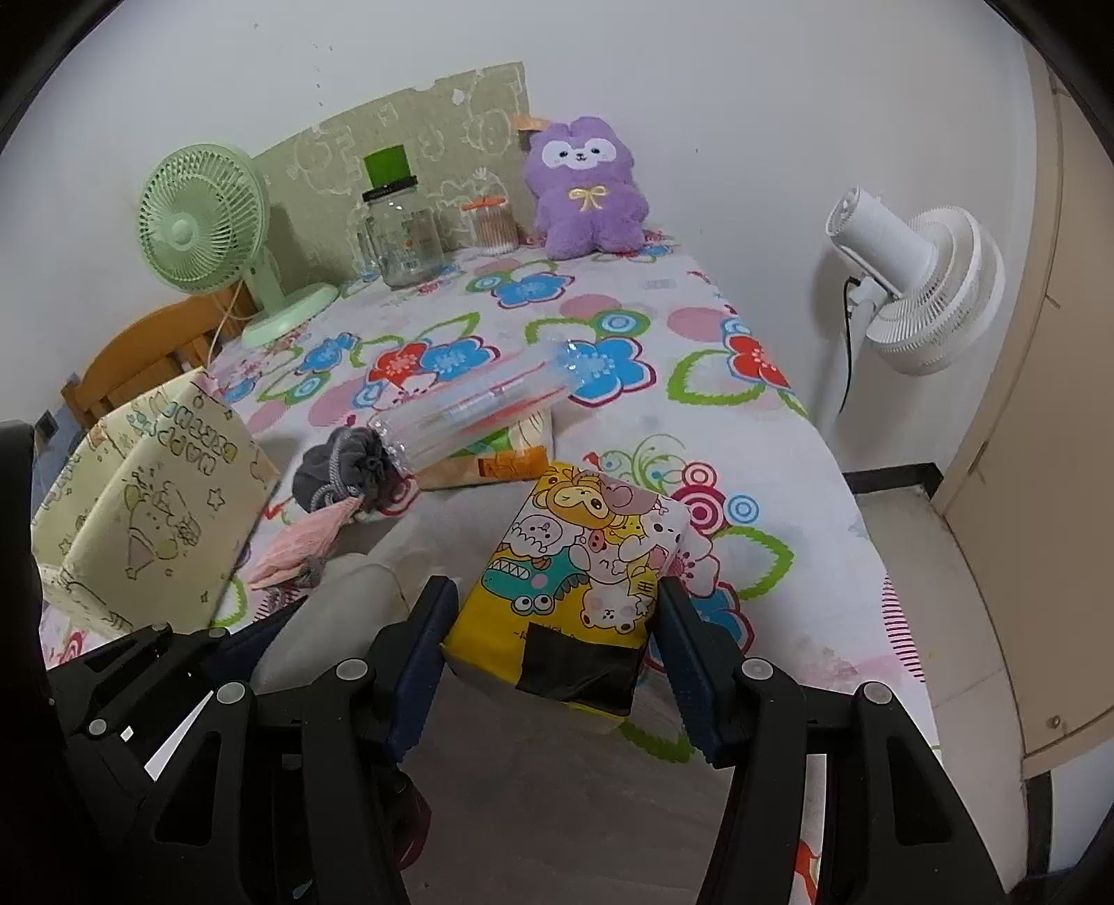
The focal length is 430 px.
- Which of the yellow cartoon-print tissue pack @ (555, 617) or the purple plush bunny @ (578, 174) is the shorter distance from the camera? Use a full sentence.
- In this photo, of the yellow cartoon-print tissue pack @ (555, 617) and the purple plush bunny @ (578, 174), the one closer to the camera is the yellow cartoon-print tissue pack.
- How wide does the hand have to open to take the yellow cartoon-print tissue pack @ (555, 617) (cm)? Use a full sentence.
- To fit around the yellow cartoon-print tissue pack @ (555, 617), the fingers should spread 4.6 centimetres.
